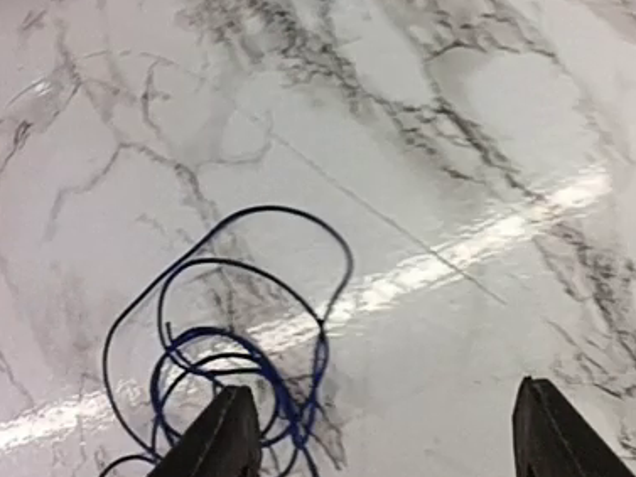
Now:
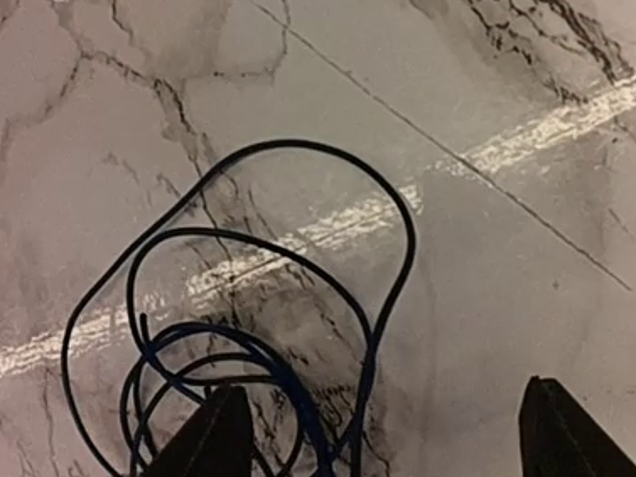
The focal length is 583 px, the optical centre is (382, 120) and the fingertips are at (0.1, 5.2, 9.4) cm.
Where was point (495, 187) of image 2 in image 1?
[409, 237]
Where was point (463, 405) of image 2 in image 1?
[391, 386]
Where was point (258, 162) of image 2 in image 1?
[250, 221]
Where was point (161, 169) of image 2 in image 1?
[180, 226]
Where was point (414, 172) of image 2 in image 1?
[355, 227]
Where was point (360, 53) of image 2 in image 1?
[319, 148]
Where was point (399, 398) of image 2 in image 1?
[346, 382]
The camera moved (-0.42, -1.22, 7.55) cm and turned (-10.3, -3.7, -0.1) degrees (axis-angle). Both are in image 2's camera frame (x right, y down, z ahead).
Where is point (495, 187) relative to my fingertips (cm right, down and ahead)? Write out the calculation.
Match in image 1: (409, 237)
Lens distortion: small
With the camera's turn undone = (409, 237) rotated by (10.3, 3.7, 0.1) degrees = (446, 131)
Parallax in y = 131 - 187 = -56 px
Pixels from centre = 131 - 120 = 11 px
Depth = (focal length × move down - pixels from centre × move ahead) / parallax = (583 × (-1.22) - 11 × 7.55) / (-56) = (-711.26 - 83.05) / (-56) = -794.31 / (-56) = 14.2 cm
Right of the camera = (x - centre x) × depth / focal length = (495 - 382) × 14.2 / 583 = 2.8 cm
Down from the camera = (y - centre y) × depth / focal length = (187 - 120) × 14.2 / 583 = 1.6 cm
From the fingertips = (right, down, depth) - fingertips = (2.8, 1.6, 14.2) - (0.1, 5.2, 9.4) = (2.7, -3.6, 4.8) cm
Between the fingers? no
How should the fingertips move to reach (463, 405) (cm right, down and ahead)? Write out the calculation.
Match in image 1: (391, 386)
Lens distortion: noticeable, but triangulation still works here
With the camera's turn undone = (391, 386) rotated by (10.3, 3.7, 0.1) degrees = (427, 268)
Parallax in y = 268 - 405 = -137 px
Pixels from centre = 268 - 120 = 148 px
Depth = (focal length × move down - pixels from centre × move ahead) / parallax = (583 × (-1.22) - 148 × 7.55) / (-137) = (-711.26 - 1117.4) / (-137) = -1828.66 / (-137) = 13.3 cm
Right of the camera ≈ 2.0 cm
Down from the camera ≈ 7.1 cm
From the fingertips = (right, down, depth) - fingertips = (2.0, 7.1, 13.3) - (0.1, 5.2, 9.4) = (1.9, 1.9, 3.9) cm
Between the fingers? no
